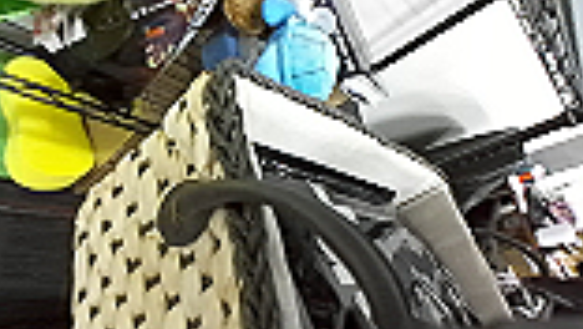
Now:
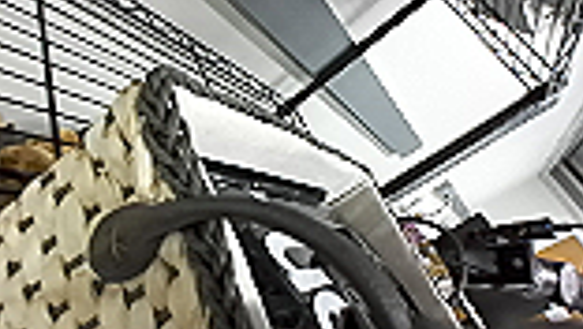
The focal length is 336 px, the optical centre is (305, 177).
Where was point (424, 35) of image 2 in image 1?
out of view
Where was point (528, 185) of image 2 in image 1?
out of view
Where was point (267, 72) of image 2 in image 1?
out of view
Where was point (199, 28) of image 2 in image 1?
out of view
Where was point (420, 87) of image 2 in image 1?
out of view
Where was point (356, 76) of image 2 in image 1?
out of view
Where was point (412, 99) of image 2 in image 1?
out of view
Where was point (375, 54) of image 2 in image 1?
out of view
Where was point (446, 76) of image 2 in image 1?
out of view
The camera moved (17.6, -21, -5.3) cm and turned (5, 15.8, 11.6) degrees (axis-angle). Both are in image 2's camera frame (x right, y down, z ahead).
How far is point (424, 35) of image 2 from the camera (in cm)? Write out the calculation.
In image 1: out of view, so can't triangulate
Depth ≈ 91.4 cm
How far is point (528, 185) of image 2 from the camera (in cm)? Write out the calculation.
In image 1: out of view, so can't triangulate
Depth ≈ 434.2 cm
